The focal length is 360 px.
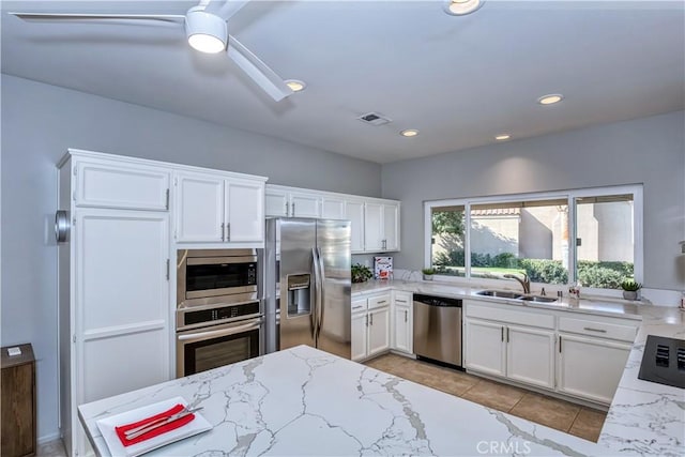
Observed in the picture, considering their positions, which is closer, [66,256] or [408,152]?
[66,256]

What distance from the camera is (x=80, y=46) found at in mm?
2146

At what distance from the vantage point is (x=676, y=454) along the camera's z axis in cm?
102

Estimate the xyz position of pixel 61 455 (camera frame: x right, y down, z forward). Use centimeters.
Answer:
(-188, 152, 241)

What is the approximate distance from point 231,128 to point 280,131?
501 mm

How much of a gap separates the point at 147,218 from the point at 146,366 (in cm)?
101

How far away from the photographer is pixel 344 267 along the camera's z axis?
3.80 meters

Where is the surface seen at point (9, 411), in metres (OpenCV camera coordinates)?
(-2.09, 1.14, 2.25)

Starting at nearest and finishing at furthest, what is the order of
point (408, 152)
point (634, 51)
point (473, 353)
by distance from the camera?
point (634, 51) → point (473, 353) → point (408, 152)

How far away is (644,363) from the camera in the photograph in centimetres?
175

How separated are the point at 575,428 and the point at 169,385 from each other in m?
3.01

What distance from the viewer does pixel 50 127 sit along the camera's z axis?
264cm

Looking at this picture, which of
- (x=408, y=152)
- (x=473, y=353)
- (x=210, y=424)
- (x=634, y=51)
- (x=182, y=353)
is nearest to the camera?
(x=210, y=424)

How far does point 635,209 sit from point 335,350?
3221 mm

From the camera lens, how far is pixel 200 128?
3.46m

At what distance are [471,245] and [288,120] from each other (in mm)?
2809

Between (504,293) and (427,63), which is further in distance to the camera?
(504,293)

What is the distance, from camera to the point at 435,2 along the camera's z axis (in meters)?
1.71

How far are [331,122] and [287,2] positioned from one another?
1.80 m

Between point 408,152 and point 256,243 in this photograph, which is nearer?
point 256,243

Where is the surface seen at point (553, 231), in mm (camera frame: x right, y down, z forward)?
(2356, 36, 4012)

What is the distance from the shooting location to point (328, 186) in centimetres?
470

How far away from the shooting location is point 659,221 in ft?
10.7
